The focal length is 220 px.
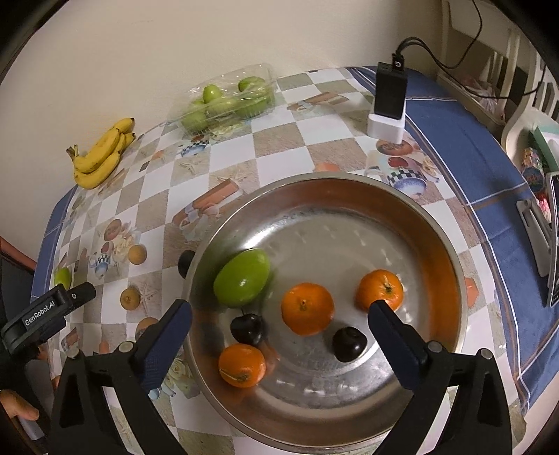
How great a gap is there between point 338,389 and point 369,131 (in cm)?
29.0

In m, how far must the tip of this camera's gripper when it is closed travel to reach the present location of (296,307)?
0.022

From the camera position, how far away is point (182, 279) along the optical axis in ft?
0.698

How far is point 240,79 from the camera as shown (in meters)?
0.326

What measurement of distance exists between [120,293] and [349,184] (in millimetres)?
306

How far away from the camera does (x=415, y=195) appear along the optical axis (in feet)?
0.634

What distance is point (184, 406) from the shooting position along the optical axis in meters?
0.152

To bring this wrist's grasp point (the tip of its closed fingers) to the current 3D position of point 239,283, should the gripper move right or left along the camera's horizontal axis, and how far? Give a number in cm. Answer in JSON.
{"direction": "left", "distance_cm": 3.2}

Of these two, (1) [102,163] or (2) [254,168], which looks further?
(1) [102,163]

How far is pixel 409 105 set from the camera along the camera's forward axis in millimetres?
258

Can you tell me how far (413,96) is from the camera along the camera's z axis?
269 millimetres

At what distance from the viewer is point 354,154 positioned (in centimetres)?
23.3

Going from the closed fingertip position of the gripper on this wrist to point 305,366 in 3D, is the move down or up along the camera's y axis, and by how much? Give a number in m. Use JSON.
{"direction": "down", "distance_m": 0.067}

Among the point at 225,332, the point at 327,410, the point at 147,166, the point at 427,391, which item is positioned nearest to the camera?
the point at 427,391

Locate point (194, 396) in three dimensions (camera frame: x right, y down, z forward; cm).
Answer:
(-8.2, 15.0, 15.6)

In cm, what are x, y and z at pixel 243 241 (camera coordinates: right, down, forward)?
(-3.3, 0.1, 20.2)

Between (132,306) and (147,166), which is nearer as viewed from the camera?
(132,306)

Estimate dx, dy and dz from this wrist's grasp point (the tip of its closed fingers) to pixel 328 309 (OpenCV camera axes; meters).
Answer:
(0.034, 0.012, 0.014)

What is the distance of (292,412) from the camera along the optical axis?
13.3 centimetres

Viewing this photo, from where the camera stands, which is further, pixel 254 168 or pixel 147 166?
pixel 147 166

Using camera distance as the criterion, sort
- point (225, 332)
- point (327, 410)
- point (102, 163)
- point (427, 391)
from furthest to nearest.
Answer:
point (102, 163) > point (225, 332) > point (327, 410) > point (427, 391)

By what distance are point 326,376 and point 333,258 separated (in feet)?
0.342

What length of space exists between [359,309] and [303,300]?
5.6 centimetres

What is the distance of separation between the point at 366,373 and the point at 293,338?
0.070 meters

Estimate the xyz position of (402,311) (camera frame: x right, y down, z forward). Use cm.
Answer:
(10.5, 6.0, 15.3)

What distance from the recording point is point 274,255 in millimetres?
200

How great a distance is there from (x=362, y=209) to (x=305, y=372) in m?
0.153
